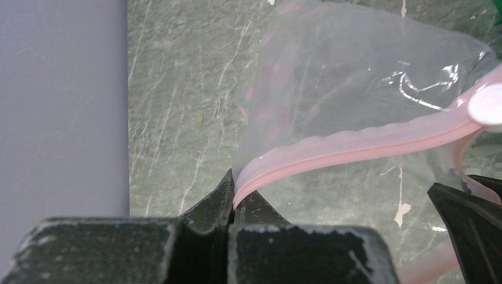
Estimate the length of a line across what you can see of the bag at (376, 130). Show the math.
Physical span ≈ 27.4 cm
Opposite edges: (338, 217), (424, 24)
Span in pixels = √((424 − 338)² + (217 − 24)²) = 211 px
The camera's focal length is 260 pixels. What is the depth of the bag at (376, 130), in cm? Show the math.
Distance from the camera = focal length × physical span / span in pixels = 260 × 27.4 / 211 = 33.8 cm
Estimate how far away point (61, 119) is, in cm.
44.1
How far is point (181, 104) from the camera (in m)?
0.477
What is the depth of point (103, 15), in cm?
51.0
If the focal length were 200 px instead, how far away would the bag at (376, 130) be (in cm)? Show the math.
Distance from the camera = focal length × physical span / span in pixels = 200 × 27.4 / 211 = 26.0 cm
